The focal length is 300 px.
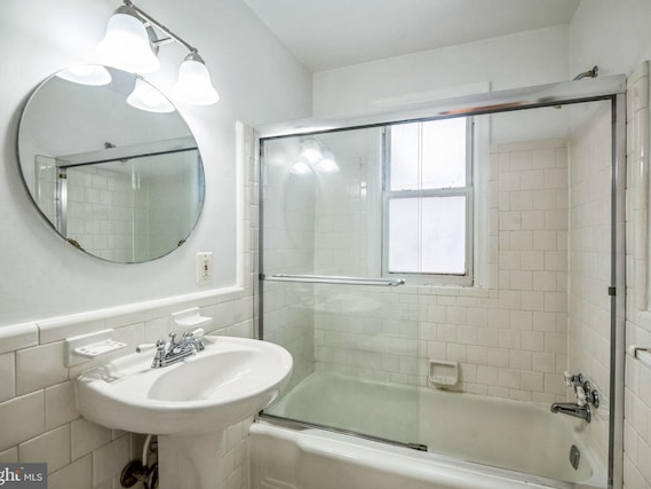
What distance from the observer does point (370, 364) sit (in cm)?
161

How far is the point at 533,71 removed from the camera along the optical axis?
5.70ft

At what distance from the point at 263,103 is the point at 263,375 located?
4.60 feet

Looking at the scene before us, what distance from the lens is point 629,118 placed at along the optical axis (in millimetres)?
1001

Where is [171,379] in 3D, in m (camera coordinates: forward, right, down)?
(0.96, -0.49, 0.43)

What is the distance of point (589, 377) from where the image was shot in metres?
1.34

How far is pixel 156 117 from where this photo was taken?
3.56 feet

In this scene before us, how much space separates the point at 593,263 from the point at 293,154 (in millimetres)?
1560

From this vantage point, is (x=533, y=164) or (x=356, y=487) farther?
(x=533, y=164)

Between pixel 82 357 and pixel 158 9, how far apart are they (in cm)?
120

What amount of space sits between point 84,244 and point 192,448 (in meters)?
0.70

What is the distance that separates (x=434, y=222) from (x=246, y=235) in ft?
3.57

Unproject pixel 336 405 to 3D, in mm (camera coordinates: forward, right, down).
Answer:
(1529, 60, 832)

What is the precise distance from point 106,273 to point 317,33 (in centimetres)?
172

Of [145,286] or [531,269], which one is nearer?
[145,286]

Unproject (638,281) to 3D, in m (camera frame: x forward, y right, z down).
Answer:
(0.95, 1.03, 0.12)

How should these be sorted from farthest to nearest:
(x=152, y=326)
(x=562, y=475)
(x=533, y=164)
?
(x=533, y=164), (x=562, y=475), (x=152, y=326)

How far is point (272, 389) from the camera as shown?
2.82 ft

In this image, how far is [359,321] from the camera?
5.32 feet

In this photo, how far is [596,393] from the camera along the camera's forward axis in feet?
4.09

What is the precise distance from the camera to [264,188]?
163cm

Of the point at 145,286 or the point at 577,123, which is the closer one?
the point at 145,286

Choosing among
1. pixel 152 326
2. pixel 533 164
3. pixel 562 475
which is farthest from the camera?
pixel 533 164
